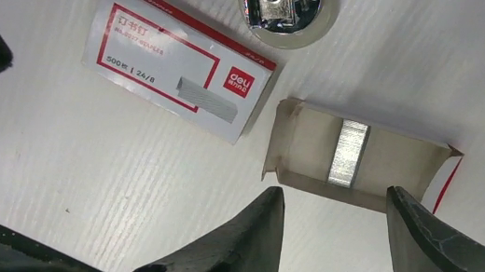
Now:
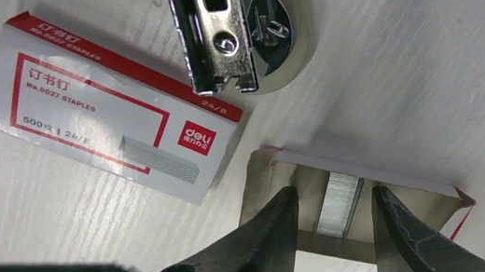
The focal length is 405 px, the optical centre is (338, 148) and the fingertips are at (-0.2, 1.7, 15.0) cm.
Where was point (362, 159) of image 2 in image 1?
[371, 112]
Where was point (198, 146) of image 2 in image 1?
[238, 89]
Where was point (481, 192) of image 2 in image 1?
[471, 149]
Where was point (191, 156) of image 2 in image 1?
[232, 98]
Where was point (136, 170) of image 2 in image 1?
[187, 109]
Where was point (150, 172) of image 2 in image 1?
[198, 111]
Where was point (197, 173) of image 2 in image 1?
[235, 114]
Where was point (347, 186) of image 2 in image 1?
[355, 137]
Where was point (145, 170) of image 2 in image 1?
[194, 108]
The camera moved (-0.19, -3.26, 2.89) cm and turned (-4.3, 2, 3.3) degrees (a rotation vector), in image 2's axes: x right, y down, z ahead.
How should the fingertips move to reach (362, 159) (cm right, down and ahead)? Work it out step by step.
Same point in image 1: (371, 112)
Lens distortion: small
Corrected for the turn = (371, 112) rotated by (4.3, -2, -3.3) degrees = (354, 80)
Shift in y = 80 − 159 = -79 px
Pixels from centre = 80 − 148 = -68 px
Depth = (focal length × move down − pixels from centre × move ahead) / shift = (405 × (-3.26) − (-68) × 2.89) / (-79) = (-1320.3 − (-196.52)) / (-79) = -1123.78 / (-79) = 14.2 cm
Right of the camera = (x − centre x) × depth / focal length = (362 − 338) × 14.2 / 405 = 0.8 cm
Down from the camera = (y − centre y) × depth / focal length = (159 − 148) × 14.2 / 405 = 0.4 cm
From the fingertips = (right, down, depth) − fingertips = (0.8, 0.4, 14.2) − (-0.2, 1.7, 15.0) = (1.0, -1.3, -0.8) cm
Between the fingers? maybe
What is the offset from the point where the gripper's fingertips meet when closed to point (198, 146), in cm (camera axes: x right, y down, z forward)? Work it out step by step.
Same point in image 1: (238, 89)
Lens distortion: small
Corrected for the turn = (238, 89) rotated by (4.3, -2, -3.3) degrees = (217, 63)
Shift in y = 63 − 146 = -83 px
Pixels from centre = 63 − 148 = -85 px
Depth = (focal length × move down − pixels from centre × move ahead) / shift = (405 × (-3.26) − (-85) × 2.89) / (-83) = (-1320.3 − (-245.65)) / (-83) = -1074.65 / (-83) = 12.9 cm
Right of the camera = (x − centre x) × depth / focal length = (198 − 338) × 12.9 / 405 = -4.5 cm
Down from the camera = (y − centre y) × depth / focal length = (146 − 148) × 12.9 / 405 = -0.1 cm
From the fingertips = (right, down, depth) − fingertips = (-4.5, -0.1, 12.9) − (-0.2, 1.7, 15.0) = (-4.3, -1.8, -2.1) cm
Between the fingers? no
